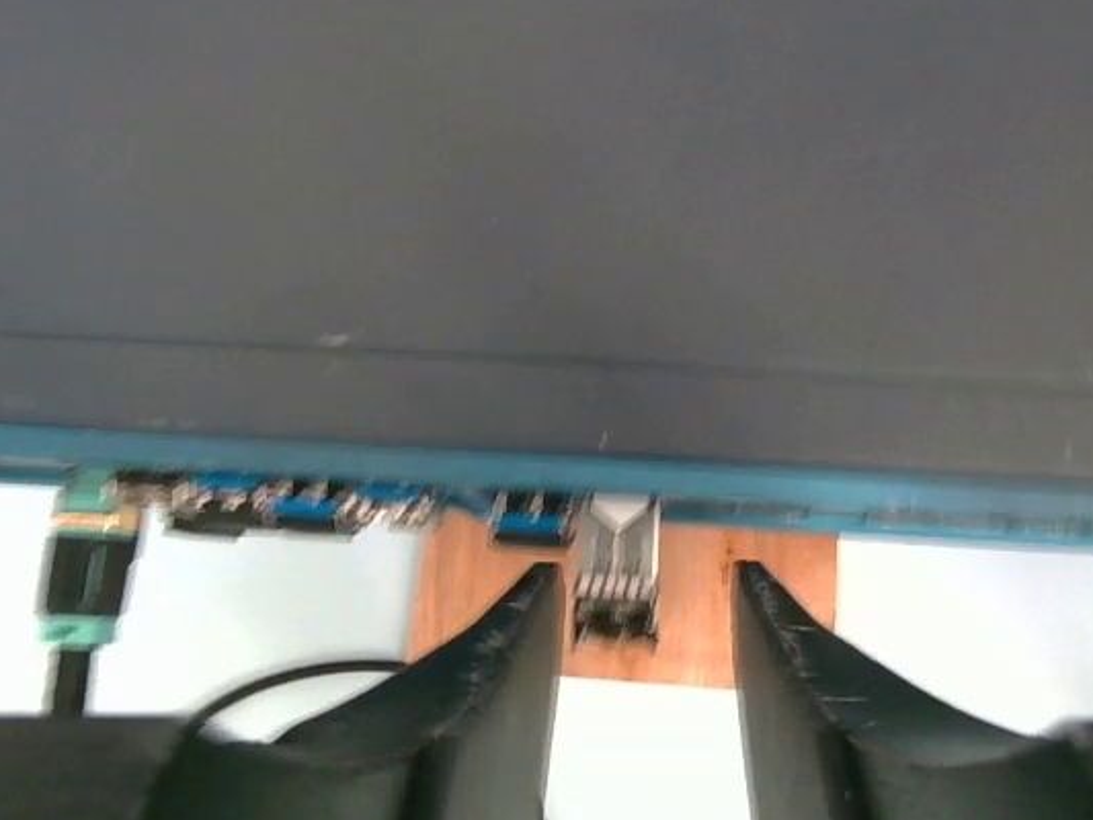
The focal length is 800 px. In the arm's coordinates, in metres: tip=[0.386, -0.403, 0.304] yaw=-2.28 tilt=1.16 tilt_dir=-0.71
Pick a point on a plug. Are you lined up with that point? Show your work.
Plug: at (618, 579)
Going straight down, the gripper lands at: (645, 581)
Gap right in the picture ≈ -0.005 m
Gap up in the picture ≈ -0.002 m
Picture right, in the arm's axes = (cos(yaw), sin(yaw)) = (cos(-2.28), sin(-2.28)) = (-0.651, -0.759)
Picture up, in the arm's axes = (-sin(yaw), cos(yaw)) = (0.759, -0.651)
Move = gap right × picture right + gap up × picture up = -0.005 × (-0.651, -0.759) + (-0.002) × (0.759, -0.651) = (0.002, 0.005) m
Goal = tip + move = (0.386, -0.403) + (0.002, 0.005) = (0.388, -0.398) m
Length of the move = √(0.002² + 0.005²) = 0.005 m
Lined up (within 0.02 m)? 0.005 < 0.02, so yes
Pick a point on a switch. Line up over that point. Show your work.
Switch: at (649, 191)
Going straight down, the gripper lands at: (645, 581)
Gap right in the picture ≈ 0.001 m
Gap up in the picture ≈ 0.062 m
Picture right, in the arm's axes = (cos(yaw), sin(yaw)) = (cos(-2.28), sin(-2.28)) = (-0.651, -0.759)
Picture up, in the arm's axes = (-sin(yaw), cos(yaw)) = (0.759, -0.651)
Move = gap right × picture right + gap up × picture up = 0.001 × (-0.651, -0.759) + 0.062 × (0.759, -0.651) = (0.046, -0.041) m
Goal = tip + move = (0.386, -0.403) + (0.046, -0.041) = (0.432, -0.444) m
Length of the move = √(0.046² + (-0.041)²) = 0.062 m
Lined up to begin with (within 0.02 m)? 0.062 ≥ 0.02, so no
